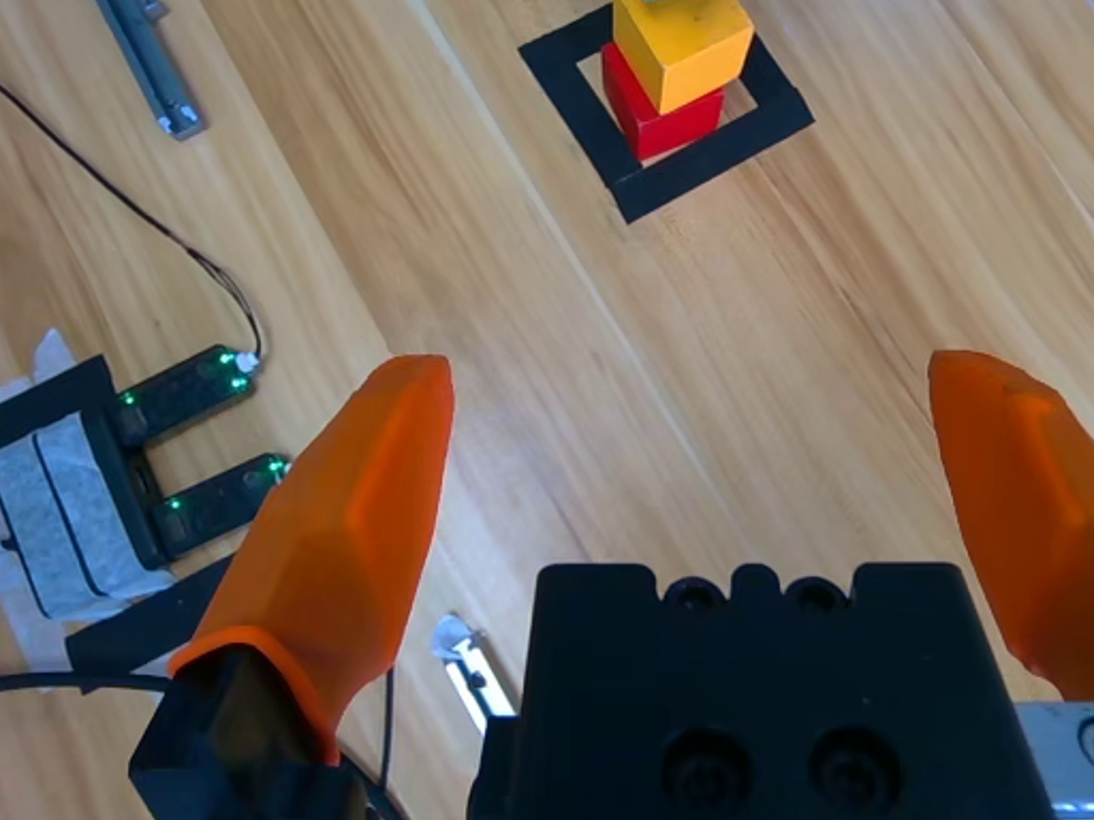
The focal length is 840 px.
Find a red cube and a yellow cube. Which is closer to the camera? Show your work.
Red cube: pixel (652, 135), depth ≈ 36.7 cm
Yellow cube: pixel (686, 41), depth ≈ 31.3 cm
Compare the depths: 31.3 < 36.7
Closer: yellow cube
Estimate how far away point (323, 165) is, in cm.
38.2
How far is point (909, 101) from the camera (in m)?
0.398
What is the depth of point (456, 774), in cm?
33.6
